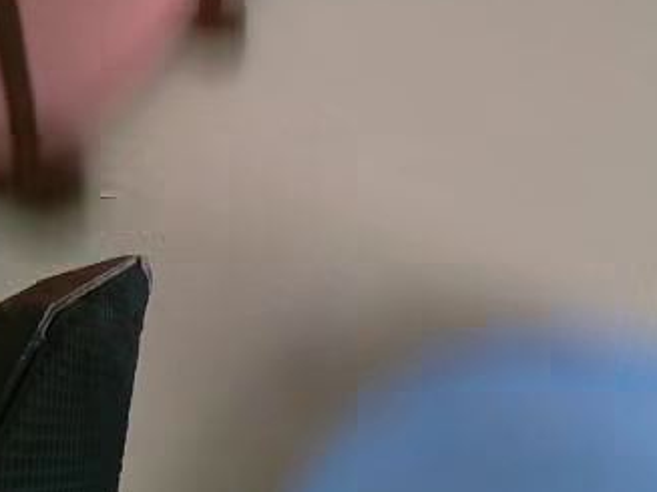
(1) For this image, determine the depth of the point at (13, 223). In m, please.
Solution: approx. 0.236 m
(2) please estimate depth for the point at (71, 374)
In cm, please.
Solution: approx. 7.7 cm
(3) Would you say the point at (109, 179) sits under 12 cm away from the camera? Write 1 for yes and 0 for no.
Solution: 0
